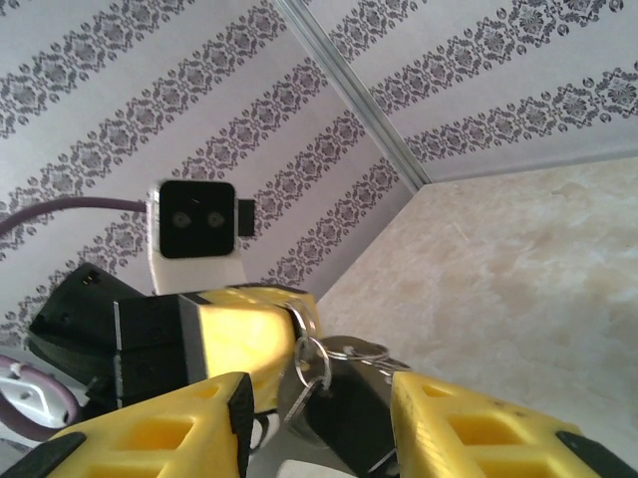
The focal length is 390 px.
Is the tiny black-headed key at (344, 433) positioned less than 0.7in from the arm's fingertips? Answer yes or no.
no
